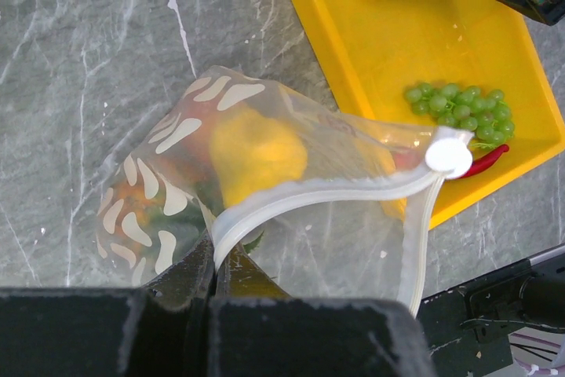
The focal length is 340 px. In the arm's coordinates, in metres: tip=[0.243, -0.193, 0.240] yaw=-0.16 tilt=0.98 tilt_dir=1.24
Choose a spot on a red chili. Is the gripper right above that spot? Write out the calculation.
Red chili: pixel (486, 161)
Where the gripper would land: (181, 219)
Error right in the image: about 0.369 m
Error up in the image: about 0.075 m
Image right, in the arm's axes = (cos(yaw), sin(yaw)) = (cos(-0.16), sin(-0.16)) = (0.987, -0.159)
Image up, in the arm's axes = (-sin(yaw), cos(yaw)) = (0.159, 0.987)
Move = error right * image right + error up * image up = 0.369 * (0.987, -0.159) + 0.075 * (0.159, 0.987) = (0.376, 0.015) m
New position = tip + move = (0.243, -0.193) + (0.376, 0.015) = (0.619, -0.178) m
Length of the move = sqrt(0.376^2 + 0.015^2) = 0.376 m
Lined up (within 0.02 m)? 0.376 >= 0.02, so no
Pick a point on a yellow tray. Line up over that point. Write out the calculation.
Yellow tray: pixel (388, 43)
Where the gripper would land: (181, 219)
Error right in the image: about 0.254 m
Error up in the image: about 0.224 m
Image right, in the arm's axes = (cos(yaw), sin(yaw)) = (cos(-0.16), sin(-0.16)) = (0.987, -0.159)
Image up, in the arm's axes = (-sin(yaw), cos(yaw)) = (0.159, 0.987)
Move = error right * image right + error up * image up = 0.254 * (0.987, -0.159) + 0.224 * (0.159, 0.987) = (0.286, 0.181) m
New position = tip + move = (0.243, -0.193) + (0.286, 0.181) = (0.529, -0.012) m
Length of the move = sqrt(0.286^2 + 0.181^2) = 0.338 m
Lined up before moving (within 0.02 m)? 0.338 >= 0.02, so no
